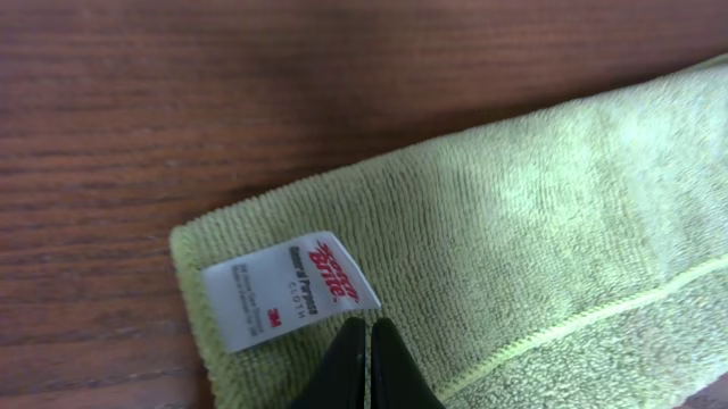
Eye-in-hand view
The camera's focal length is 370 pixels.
In this image, the depth of the surface at column 39, row 21 is roughly 12.1 cm.
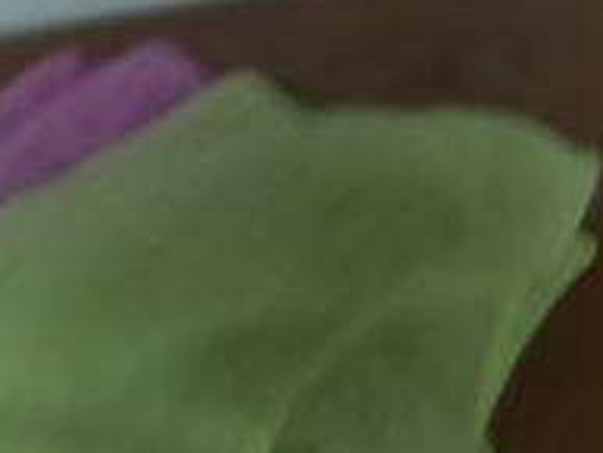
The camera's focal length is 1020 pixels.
In this image, the depth of the surface at column 557, row 129 is roughly 40.7 cm.
